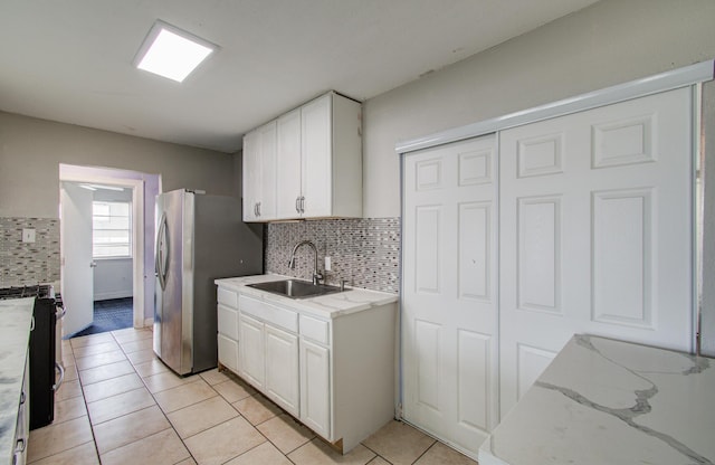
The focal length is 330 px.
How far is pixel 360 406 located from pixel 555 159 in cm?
179

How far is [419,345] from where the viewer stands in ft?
7.09

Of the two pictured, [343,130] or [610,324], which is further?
[343,130]

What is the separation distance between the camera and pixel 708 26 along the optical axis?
1.26 meters

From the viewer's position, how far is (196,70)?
2111 mm

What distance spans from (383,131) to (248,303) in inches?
68.0

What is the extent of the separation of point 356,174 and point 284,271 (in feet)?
4.63

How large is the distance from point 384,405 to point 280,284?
1447 mm

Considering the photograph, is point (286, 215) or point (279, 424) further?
point (286, 215)

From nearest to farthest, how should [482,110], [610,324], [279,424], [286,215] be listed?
[610,324] < [482,110] < [279,424] < [286,215]

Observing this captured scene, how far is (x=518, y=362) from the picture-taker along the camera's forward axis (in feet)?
5.57

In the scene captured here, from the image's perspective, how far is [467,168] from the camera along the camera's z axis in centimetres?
193

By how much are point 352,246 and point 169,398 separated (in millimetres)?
1862

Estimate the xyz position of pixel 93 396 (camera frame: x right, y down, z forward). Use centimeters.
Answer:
(-208, 129, 257)

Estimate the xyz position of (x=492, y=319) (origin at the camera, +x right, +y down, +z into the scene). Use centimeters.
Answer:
(75, 48, 181)

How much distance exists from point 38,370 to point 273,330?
4.95ft

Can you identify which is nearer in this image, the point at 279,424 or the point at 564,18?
the point at 564,18

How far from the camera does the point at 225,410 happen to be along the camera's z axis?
2393 mm

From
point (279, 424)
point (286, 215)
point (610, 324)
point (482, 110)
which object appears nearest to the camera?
point (610, 324)

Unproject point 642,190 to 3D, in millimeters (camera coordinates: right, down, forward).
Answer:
(1177, -173, 1348)

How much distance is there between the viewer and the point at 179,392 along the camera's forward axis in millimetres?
2652

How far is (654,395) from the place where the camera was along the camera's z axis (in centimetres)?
90

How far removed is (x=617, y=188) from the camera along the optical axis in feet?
4.64
